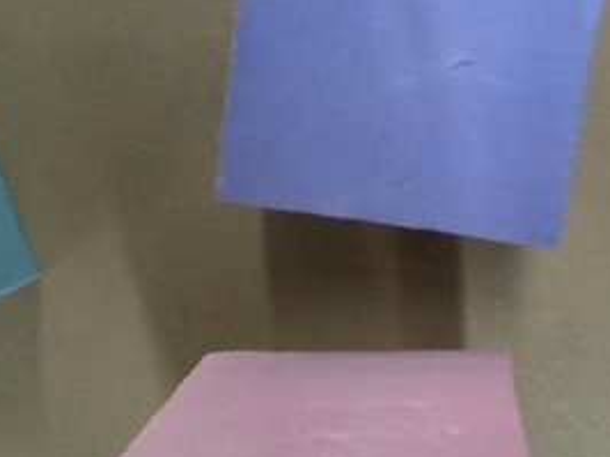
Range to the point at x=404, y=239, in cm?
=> The camera is 21.0 centimetres from the point at x=404, y=239.
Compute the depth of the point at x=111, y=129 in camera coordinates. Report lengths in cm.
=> Around 21.4 centimetres.
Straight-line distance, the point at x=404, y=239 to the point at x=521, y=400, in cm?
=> About 4.9 centimetres apart.
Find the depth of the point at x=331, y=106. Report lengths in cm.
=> Looks like 14.8 centimetres.
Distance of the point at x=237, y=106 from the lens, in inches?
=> 5.9 inches, roughly.
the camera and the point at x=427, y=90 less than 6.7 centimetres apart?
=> No
